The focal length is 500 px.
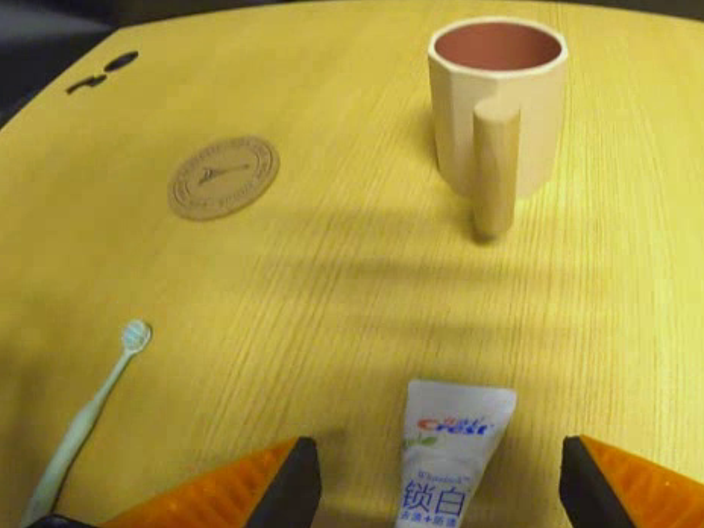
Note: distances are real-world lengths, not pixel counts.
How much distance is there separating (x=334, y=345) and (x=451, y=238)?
98 mm

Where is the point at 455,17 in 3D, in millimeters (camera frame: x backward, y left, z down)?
(-467, -106, -309)

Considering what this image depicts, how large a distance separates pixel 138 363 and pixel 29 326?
124 mm

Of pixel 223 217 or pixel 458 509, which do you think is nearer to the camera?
pixel 458 509

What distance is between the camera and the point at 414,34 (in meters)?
0.455

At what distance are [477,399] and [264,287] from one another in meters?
0.145

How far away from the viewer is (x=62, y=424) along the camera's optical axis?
0.254 m

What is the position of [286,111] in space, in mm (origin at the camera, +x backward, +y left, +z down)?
(-405, 61, -148)

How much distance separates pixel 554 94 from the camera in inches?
9.24

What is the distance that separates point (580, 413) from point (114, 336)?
275mm

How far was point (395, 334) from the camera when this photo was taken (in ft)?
0.821

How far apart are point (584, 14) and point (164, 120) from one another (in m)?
0.473

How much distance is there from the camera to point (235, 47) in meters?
0.520

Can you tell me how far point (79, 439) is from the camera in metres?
0.241

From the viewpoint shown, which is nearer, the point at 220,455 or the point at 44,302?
the point at 220,455

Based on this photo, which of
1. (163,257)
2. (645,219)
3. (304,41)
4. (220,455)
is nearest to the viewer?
(220,455)

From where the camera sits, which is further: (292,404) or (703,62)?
(703,62)

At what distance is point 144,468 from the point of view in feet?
0.752

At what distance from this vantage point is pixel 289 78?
442 millimetres

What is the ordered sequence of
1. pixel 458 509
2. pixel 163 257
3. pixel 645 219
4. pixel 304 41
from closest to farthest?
pixel 458 509
pixel 645 219
pixel 163 257
pixel 304 41

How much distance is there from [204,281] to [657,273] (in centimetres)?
27.1

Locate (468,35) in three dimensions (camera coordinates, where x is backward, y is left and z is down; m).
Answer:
(-0.260, -0.066, -0.157)

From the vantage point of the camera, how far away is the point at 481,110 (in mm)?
203
